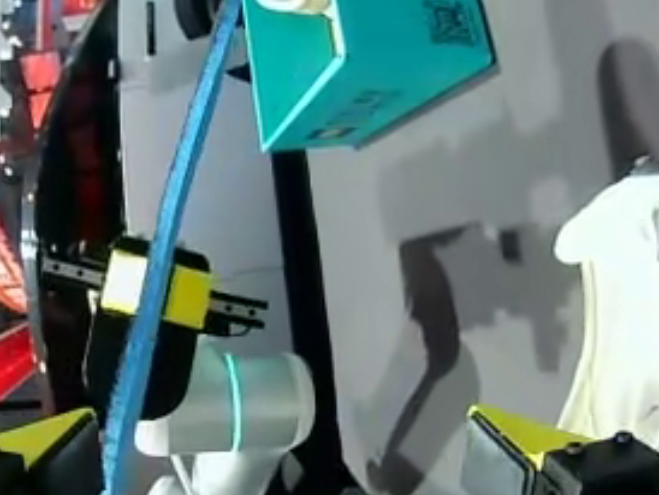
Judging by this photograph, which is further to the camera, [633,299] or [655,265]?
[633,299]

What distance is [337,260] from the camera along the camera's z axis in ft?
2.993

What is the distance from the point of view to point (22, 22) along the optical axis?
5.305 m

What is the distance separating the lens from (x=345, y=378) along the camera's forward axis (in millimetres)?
963

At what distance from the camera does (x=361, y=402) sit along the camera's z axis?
0.877 meters

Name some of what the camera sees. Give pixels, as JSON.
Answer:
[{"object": "insole", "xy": [164, 234]}]

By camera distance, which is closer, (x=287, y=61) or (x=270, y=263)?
(x=287, y=61)

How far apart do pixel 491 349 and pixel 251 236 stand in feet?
7.502

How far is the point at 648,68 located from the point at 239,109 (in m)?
2.578

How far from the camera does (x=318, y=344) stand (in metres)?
2.805

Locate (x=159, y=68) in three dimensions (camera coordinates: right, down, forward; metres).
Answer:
(-0.894, -0.962, 2.500)

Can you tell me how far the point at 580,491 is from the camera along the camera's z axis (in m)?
0.065

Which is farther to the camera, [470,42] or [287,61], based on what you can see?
[287,61]

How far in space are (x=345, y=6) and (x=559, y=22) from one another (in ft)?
0.534

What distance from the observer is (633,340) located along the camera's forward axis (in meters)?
0.225

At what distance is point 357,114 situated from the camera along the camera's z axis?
54.5 centimetres

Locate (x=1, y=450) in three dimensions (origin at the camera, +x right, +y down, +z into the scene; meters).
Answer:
(-0.058, 0.037, 0.072)

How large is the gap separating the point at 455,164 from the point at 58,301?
244.8 cm
